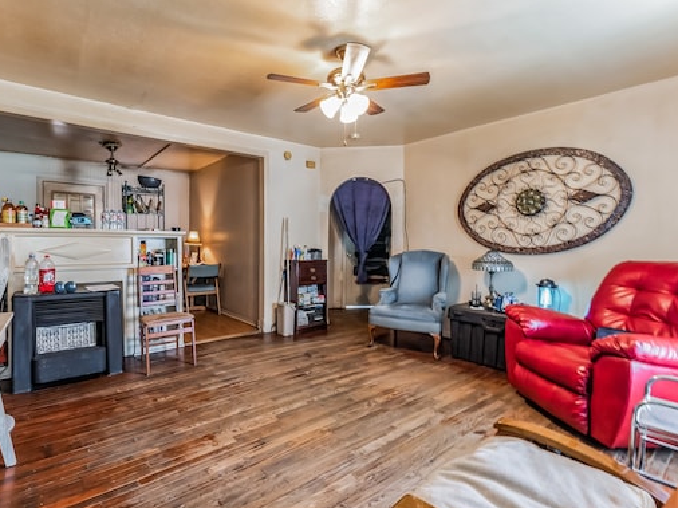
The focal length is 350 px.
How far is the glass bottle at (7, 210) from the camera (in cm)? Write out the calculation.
Edges: (8, 198), (6, 223)
Real span: about 22.5 cm
Span in the image = sqrt((8 - 6)^2 + (223 - 198)^2) = 25 px
Depth = focal length * real span / span in the image = 350 * 22.5 / 25 = 315.0 cm
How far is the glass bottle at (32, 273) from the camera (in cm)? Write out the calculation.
Edges: (32, 253), (30, 294)
Real span: about 35.1 cm
Span in the image = sqrt((32 - 30)^2 + (294 - 253)^2) = 41 px
Depth = focal length * real span / span in the image = 350 * 35.1 / 41 = 299.6 cm
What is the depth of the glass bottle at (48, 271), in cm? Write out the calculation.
Edges: (47, 253), (47, 293)
Real span: about 33.8 cm
Span in the image = 293 - 253 = 40 px
Depth = focal length * real span / span in the image = 350 * 33.8 / 40 = 295.7 cm
